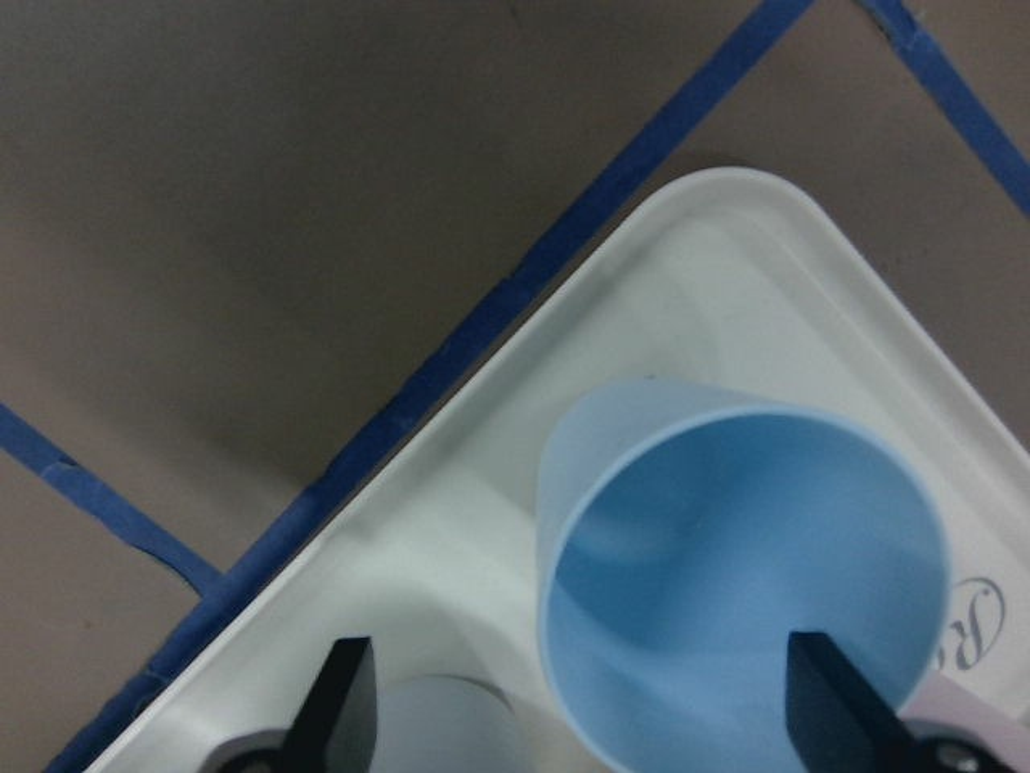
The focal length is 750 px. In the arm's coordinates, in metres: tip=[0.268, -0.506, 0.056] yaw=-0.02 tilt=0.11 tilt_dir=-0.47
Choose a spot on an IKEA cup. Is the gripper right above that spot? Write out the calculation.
IKEA cup: at (716, 522)
Spot straight below the gripper: (577, 657)
Offset right in the picture: about 0.048 m
Offset up in the picture: about 0.010 m
Picture right, in the arm's axes = (cos(yaw), sin(yaw)) = (cos(-0.02), sin(-0.02)) = (1.000, -0.020)
Picture up, in the arm's axes = (-sin(yaw), cos(yaw)) = (0.020, 1.000)
Move = offset right * picture right + offset up * picture up = 0.048 * (1.000, -0.020) + 0.010 * (0.020, 1.000) = (0.048, 0.009) m
Target = tip + move = (0.268, -0.506) + (0.048, 0.009) = (0.316, -0.497) m
Length of the move = sqrt(0.048^2 + 0.009^2) = 0.049 m
Lined up (within 0.02 m)? 0.049 >= 0.02, so no
